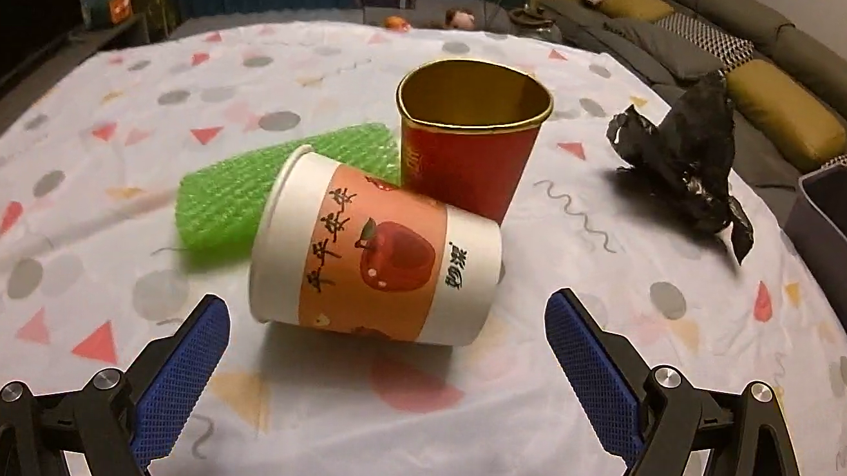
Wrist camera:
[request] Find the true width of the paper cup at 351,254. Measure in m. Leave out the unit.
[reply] 0.054
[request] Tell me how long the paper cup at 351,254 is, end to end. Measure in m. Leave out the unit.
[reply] 0.081
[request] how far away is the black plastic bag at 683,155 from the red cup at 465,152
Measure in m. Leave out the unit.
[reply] 0.216
